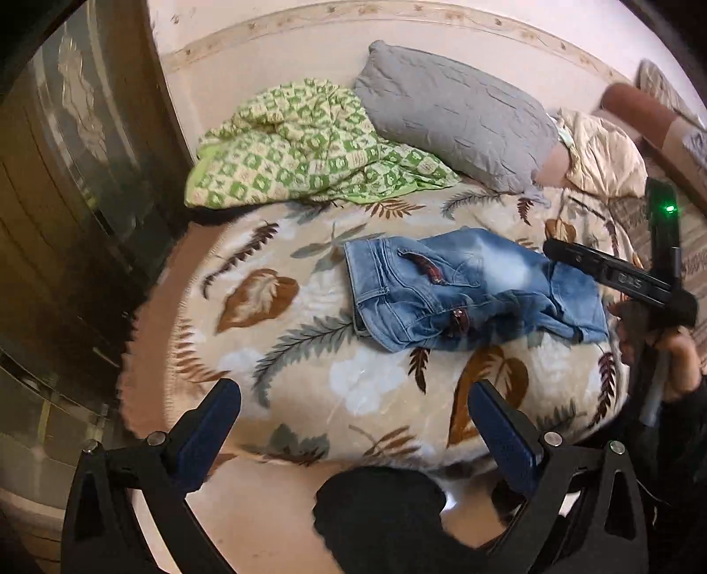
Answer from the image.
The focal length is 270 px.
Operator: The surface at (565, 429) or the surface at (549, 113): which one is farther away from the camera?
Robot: the surface at (549, 113)
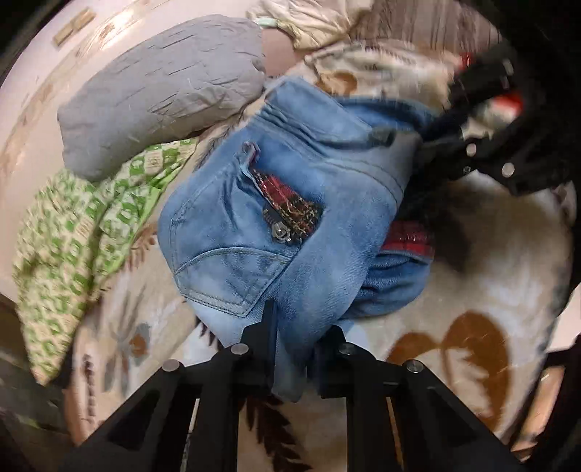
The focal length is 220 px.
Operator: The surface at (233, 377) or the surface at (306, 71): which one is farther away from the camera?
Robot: the surface at (306, 71)
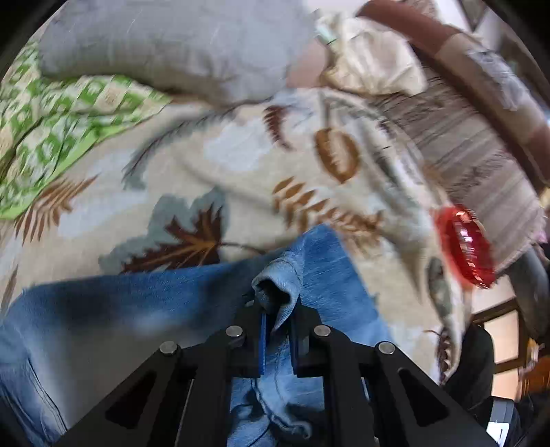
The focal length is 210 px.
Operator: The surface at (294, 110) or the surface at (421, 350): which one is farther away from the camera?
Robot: the surface at (294, 110)
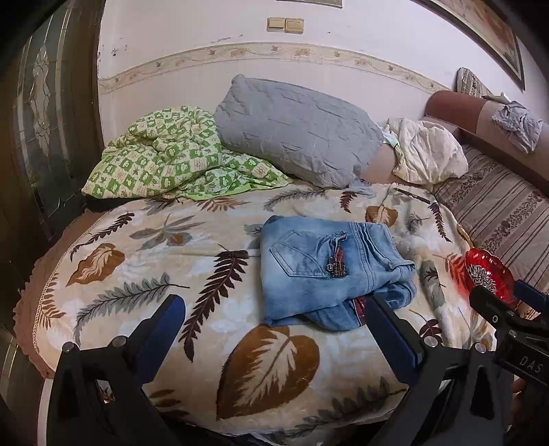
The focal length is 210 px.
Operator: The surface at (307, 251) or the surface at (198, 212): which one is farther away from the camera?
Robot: the surface at (198, 212)
